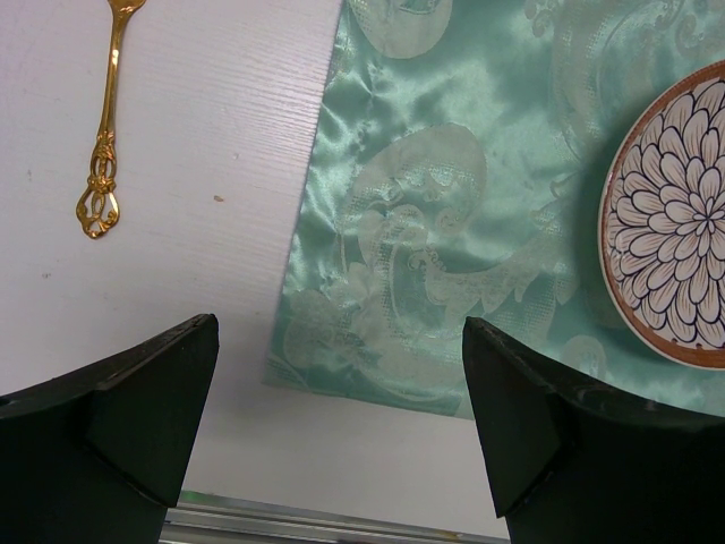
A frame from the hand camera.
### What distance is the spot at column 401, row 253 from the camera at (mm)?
around 302 mm

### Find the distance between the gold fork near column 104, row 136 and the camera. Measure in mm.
around 273 mm

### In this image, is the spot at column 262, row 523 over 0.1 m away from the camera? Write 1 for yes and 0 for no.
1

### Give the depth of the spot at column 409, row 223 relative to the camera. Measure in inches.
around 11.8 in

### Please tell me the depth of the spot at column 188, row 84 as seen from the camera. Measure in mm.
around 274 mm

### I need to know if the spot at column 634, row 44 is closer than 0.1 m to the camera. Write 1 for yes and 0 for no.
0

